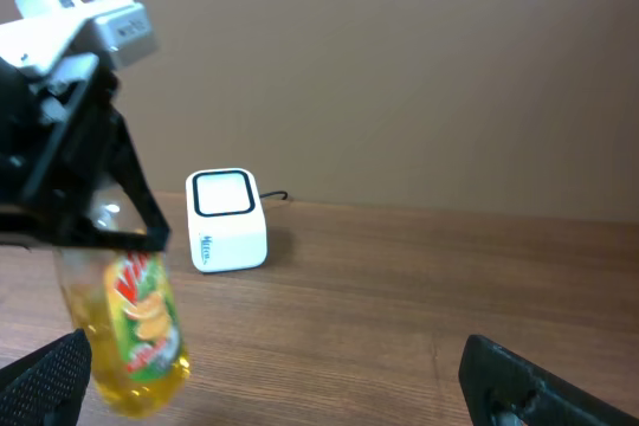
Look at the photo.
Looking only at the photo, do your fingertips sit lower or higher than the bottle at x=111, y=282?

In the photo, the fingertips appear lower than the bottle at x=111, y=282.

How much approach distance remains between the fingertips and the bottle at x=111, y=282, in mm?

Approximately 78 mm.

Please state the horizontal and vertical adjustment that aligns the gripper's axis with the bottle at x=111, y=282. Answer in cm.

It's 7.8 cm to the left and 3.4 cm down in the gripper's frame.

